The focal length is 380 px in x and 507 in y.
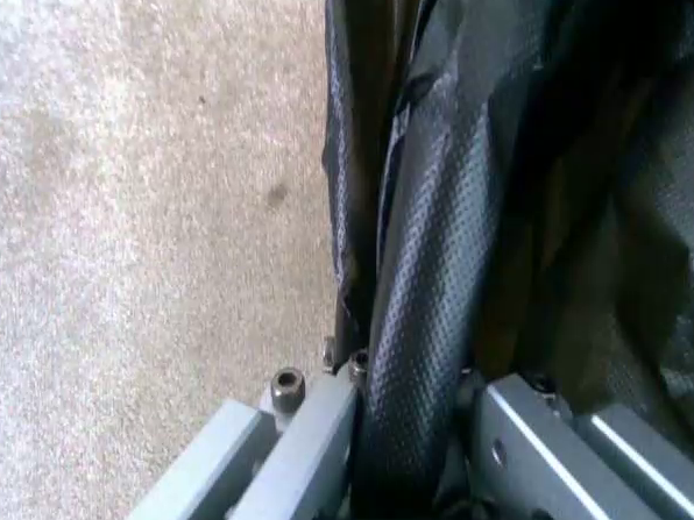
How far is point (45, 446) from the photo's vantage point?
0.32 meters

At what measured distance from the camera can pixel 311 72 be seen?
0.35 m

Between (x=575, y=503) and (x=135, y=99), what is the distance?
1.247ft

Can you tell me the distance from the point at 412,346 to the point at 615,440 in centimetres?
4.3

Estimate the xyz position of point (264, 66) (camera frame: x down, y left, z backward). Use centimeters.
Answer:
(-13.2, 7.5, -34.7)

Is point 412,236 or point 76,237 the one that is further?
point 76,237

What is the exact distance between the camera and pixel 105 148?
1.089 feet

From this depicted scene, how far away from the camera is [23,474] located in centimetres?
31.5

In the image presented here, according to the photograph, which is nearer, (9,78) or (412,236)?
(412,236)

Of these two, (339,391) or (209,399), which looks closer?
(339,391)

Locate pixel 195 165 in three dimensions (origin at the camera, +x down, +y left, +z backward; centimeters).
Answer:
(-6.3, 13.5, -33.8)

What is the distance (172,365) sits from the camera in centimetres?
33.0

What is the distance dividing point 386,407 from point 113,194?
13.23 inches

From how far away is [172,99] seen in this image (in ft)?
1.11

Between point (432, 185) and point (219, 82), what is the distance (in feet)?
1.05

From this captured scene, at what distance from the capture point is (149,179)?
0.33 m

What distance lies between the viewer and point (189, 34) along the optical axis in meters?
0.34

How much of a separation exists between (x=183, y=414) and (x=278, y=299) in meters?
0.11

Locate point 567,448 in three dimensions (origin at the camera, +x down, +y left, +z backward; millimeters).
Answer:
(26, -41, -68)

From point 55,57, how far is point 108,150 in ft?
0.24

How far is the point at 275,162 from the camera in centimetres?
34.5
